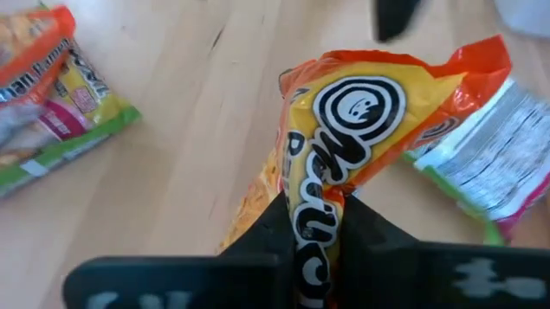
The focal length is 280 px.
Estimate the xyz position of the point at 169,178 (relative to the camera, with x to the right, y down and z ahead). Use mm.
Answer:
(-77, 18, 203)

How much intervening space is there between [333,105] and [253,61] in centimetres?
19.8

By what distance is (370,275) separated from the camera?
52mm

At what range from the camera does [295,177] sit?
77mm

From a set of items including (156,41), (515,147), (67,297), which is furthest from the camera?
(156,41)

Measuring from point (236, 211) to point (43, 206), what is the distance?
0.129 m

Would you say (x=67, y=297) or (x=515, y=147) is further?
(x=515, y=147)

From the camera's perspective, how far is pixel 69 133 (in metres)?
0.184

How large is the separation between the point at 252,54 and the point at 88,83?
13.7 centimetres

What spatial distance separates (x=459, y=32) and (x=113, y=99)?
1.136 feet

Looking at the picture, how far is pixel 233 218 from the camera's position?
193 millimetres

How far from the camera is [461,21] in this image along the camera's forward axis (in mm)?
312

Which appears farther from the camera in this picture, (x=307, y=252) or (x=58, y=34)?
(x=58, y=34)

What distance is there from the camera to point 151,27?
0.267m

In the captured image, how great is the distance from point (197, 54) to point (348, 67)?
20.7 cm

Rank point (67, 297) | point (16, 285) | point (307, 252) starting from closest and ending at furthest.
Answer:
point (67, 297), point (307, 252), point (16, 285)

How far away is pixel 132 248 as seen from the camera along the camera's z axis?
0.592 ft

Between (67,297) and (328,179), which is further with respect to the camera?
(328,179)

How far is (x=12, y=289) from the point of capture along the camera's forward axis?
0.165 meters

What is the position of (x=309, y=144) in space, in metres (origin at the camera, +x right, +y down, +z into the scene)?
(0.010, -0.003, 0.078)

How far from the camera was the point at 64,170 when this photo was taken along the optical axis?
0.653ft

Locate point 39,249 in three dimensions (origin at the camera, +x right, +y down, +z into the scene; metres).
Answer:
(-0.148, 0.060, 0.175)

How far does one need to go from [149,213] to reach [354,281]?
0.547ft
